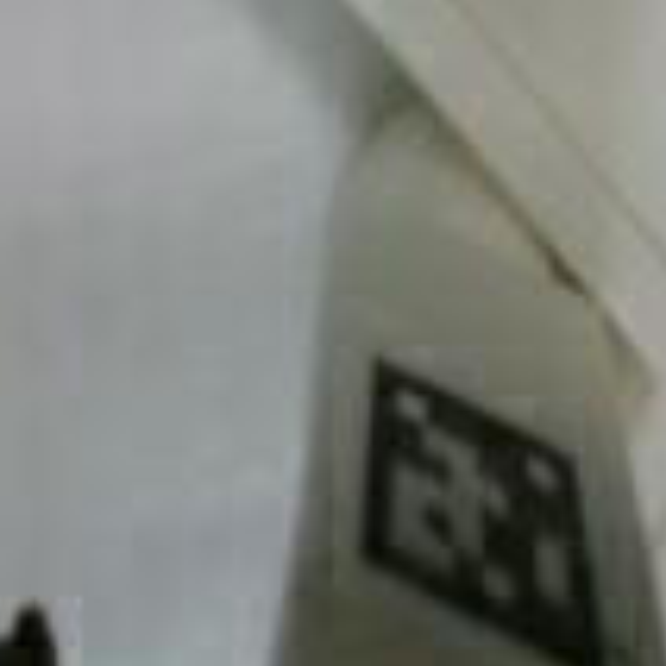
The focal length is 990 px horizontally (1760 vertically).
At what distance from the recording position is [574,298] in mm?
117

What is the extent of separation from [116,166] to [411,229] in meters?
0.053

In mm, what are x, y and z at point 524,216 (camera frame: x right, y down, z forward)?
(24, -8, 124)

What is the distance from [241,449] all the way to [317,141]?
1.23 inches

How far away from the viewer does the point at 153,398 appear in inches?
6.21

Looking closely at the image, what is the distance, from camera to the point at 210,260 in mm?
152

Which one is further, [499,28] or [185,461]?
[185,461]

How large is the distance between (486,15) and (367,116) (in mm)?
32

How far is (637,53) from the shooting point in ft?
0.374

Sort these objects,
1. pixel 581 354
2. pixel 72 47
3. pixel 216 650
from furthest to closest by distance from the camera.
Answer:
1. pixel 216 650
2. pixel 72 47
3. pixel 581 354

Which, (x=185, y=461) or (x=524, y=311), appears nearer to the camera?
(x=524, y=311)

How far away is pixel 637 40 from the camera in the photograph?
0.373 ft

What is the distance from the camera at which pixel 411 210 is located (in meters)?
0.121

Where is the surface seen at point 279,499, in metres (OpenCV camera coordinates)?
(-0.008, 0.015, 0.160)

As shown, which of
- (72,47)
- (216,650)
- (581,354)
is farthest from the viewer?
(216,650)

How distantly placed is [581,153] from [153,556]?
0.081 meters

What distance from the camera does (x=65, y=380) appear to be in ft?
0.520

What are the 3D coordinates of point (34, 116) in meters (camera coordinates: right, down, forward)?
(-0.044, -0.018, 0.149)

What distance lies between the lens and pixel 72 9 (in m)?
0.145

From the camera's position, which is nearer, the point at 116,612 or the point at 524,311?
the point at 524,311

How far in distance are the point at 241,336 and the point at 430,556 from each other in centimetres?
8.4

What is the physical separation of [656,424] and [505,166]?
0.027 metres

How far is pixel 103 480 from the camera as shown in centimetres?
16.2
